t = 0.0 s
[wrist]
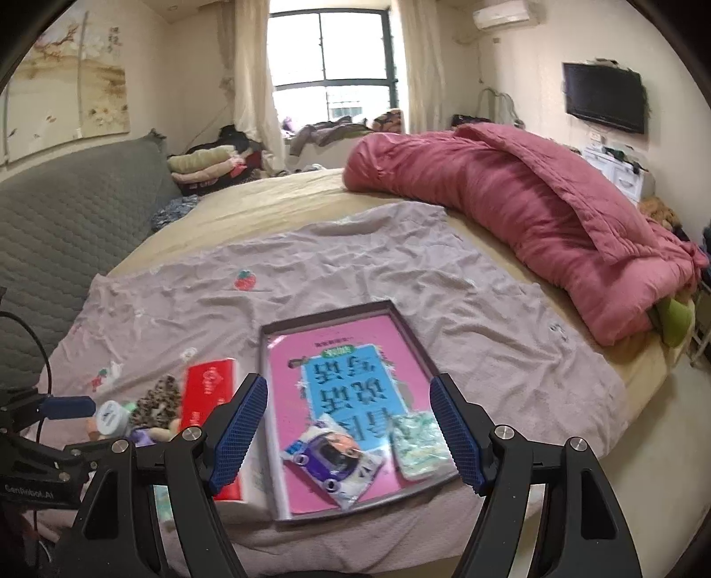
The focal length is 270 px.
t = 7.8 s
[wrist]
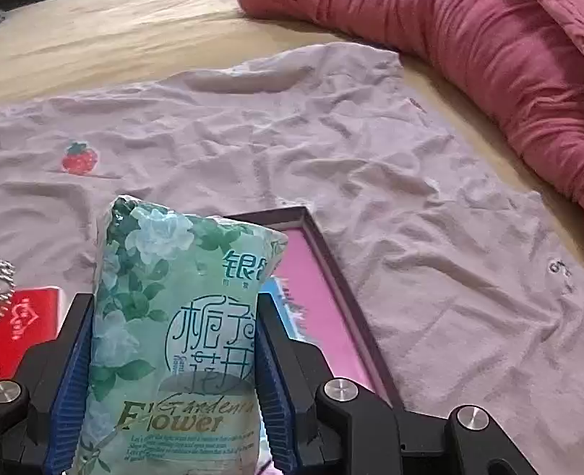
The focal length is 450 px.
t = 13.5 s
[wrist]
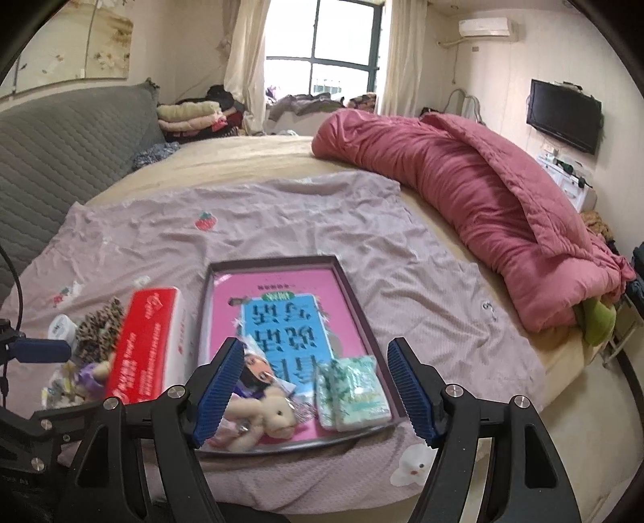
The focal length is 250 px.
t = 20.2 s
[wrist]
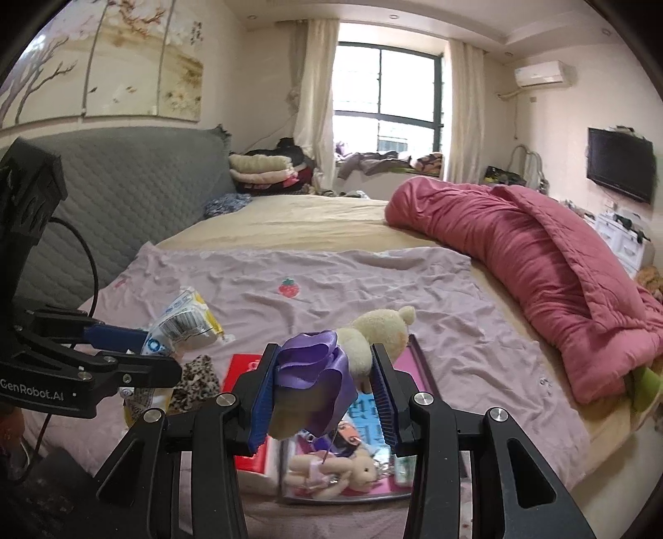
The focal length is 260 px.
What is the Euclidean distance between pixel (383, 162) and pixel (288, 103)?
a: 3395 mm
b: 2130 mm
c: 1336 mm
c
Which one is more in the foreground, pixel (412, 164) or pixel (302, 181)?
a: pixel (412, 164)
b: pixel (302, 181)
b
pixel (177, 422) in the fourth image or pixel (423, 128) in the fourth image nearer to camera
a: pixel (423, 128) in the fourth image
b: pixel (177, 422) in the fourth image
b
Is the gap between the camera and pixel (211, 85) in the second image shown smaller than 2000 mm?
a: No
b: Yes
b
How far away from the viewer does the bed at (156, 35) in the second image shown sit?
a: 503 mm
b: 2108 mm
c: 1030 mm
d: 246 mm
c
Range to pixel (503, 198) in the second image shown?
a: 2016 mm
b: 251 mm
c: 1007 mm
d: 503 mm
d
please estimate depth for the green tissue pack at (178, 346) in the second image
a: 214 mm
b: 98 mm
b
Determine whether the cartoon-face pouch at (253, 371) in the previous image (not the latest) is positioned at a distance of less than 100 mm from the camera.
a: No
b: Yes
a
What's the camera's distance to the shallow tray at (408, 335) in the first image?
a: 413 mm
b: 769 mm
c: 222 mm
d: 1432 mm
a
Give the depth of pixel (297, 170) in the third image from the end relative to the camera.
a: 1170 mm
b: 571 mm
b
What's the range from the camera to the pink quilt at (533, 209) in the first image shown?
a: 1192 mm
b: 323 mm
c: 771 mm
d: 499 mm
d
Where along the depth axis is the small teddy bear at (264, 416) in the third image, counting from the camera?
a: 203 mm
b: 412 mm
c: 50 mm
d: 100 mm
a
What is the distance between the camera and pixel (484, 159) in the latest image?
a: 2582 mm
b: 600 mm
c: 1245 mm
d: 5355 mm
a
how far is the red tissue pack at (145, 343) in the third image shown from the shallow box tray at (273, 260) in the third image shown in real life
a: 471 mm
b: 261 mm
b
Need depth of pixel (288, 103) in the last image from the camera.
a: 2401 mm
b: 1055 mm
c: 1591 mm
a
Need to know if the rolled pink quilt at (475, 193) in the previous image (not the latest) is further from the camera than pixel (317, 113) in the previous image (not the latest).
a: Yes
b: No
b
